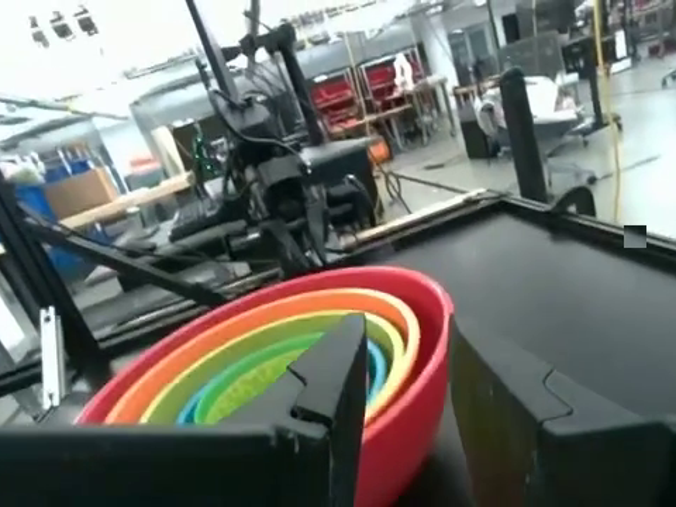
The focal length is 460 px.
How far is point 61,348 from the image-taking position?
2.271 ft

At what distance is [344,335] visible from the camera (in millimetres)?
90

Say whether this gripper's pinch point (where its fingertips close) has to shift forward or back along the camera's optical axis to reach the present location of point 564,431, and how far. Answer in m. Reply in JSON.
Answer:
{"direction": "back", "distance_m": 0.054}

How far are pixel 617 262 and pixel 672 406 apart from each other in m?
0.251

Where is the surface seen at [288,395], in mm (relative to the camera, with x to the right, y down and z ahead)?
(-7, 20, 66)

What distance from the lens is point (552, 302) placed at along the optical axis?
46.9 cm

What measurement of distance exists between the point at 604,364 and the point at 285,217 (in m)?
0.397

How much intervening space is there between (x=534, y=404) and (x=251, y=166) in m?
0.583

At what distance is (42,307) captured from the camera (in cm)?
70.6

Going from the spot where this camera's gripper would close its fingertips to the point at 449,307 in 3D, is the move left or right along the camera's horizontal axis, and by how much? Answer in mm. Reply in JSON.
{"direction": "right", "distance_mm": 57}

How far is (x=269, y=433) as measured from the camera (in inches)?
1.37

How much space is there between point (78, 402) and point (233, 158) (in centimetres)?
39.6

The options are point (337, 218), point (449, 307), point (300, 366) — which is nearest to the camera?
point (300, 366)

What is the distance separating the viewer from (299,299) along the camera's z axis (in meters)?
0.403

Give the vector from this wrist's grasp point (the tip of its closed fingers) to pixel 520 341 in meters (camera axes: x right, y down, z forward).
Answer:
(0.156, 0.064, 0.311)

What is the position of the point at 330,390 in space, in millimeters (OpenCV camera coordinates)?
(-1, 20, 66)

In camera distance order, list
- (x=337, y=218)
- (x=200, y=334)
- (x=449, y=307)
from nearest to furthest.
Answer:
(x=449, y=307) < (x=200, y=334) < (x=337, y=218)

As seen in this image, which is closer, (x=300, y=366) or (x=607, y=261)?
(x=300, y=366)

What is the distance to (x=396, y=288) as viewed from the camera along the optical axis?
363mm

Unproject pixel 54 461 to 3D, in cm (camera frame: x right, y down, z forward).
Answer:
(-2.2, 1.6, 3.5)

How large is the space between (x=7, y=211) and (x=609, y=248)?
31.34 inches

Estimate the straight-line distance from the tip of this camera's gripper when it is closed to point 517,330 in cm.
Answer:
37.1

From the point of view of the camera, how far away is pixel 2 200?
0.628 m

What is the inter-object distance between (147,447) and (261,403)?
0.028 m

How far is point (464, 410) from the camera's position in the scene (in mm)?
88

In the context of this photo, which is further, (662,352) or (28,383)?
(28,383)

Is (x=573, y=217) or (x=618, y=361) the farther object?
(x=573, y=217)
